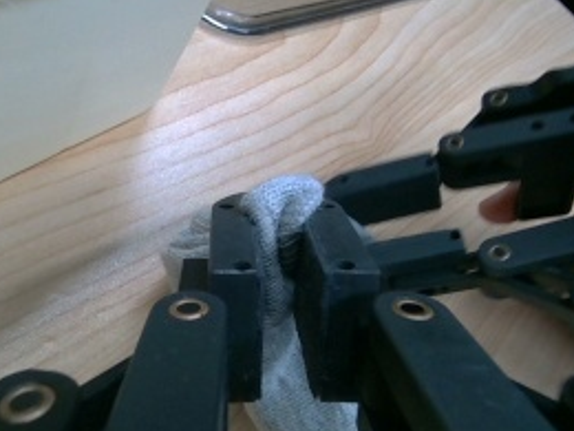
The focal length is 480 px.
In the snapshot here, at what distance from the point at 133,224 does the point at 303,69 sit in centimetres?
12.2

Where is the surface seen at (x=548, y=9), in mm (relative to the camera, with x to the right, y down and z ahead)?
(220, -175, 433)

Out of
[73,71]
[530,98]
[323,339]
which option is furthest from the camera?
[530,98]

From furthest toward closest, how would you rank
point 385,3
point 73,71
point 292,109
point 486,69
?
point 486,69, point 385,3, point 292,109, point 73,71

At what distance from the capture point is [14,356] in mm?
116

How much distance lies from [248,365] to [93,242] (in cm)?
8.6

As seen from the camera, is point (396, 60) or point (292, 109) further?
point (396, 60)

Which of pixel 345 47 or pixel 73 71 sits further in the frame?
pixel 345 47

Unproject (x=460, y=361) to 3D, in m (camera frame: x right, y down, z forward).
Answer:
(0.019, 0.016, 0.056)

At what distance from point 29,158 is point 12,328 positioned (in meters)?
0.05

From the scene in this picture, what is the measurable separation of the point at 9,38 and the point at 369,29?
0.23m

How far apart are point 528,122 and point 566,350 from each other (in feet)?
0.39

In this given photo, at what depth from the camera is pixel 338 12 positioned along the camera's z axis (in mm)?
268

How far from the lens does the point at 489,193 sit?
253 mm

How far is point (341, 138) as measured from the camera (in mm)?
219

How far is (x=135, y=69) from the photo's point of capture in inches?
5.26

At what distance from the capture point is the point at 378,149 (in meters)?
0.23

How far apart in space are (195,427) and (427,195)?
140mm

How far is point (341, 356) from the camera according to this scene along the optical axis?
0.07 metres

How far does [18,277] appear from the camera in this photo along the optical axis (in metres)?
0.12

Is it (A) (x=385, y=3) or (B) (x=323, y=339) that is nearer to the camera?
(B) (x=323, y=339)

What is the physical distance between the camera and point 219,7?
0.22 meters

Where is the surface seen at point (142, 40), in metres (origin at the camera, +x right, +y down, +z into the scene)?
(-0.038, -0.046, 0.122)
